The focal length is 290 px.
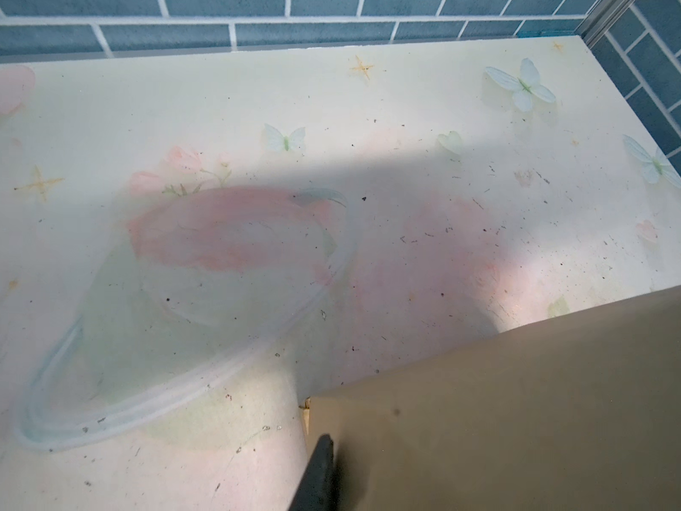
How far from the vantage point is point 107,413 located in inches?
7.47

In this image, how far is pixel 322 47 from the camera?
1.202ft

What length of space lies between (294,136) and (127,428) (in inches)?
10.55

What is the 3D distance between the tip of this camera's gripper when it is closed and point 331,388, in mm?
139

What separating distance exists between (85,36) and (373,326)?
0.383 metres

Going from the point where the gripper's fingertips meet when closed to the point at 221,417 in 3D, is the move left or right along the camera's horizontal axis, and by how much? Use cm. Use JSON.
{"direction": "left", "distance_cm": 8.7}

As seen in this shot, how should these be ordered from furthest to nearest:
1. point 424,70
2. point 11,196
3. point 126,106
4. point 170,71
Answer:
point 424,70
point 170,71
point 126,106
point 11,196

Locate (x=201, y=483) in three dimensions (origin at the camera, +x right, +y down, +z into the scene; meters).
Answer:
(-0.093, 0.142, 0.184)

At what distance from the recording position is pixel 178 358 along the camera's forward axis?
21.0 centimetres

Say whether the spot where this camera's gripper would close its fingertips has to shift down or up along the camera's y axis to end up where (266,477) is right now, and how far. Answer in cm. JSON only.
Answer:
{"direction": "down", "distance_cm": 8.7}

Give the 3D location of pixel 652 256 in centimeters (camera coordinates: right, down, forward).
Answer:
(41.3, 0.1, 36.2)

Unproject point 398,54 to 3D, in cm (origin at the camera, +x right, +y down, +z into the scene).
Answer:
(7.7, -24.4, 39.5)

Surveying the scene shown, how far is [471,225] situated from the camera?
1.034 feet

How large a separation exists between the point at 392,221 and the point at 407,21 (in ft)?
0.994

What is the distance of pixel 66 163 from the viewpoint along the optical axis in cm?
24.9

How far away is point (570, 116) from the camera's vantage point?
0.434 m

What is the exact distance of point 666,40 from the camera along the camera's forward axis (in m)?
0.484

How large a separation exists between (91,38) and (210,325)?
0.301 metres

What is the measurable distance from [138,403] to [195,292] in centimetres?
7.9

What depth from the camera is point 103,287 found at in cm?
21.9

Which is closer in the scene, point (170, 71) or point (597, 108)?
point (170, 71)

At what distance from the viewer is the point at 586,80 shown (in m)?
0.479

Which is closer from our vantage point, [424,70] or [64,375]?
[64,375]

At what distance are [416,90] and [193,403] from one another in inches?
15.60

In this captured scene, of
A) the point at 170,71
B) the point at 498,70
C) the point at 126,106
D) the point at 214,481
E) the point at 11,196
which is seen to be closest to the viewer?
the point at 214,481

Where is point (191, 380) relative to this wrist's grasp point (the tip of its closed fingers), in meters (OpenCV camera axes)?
(-0.111, 0.027, 0.117)

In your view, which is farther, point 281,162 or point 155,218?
point 281,162
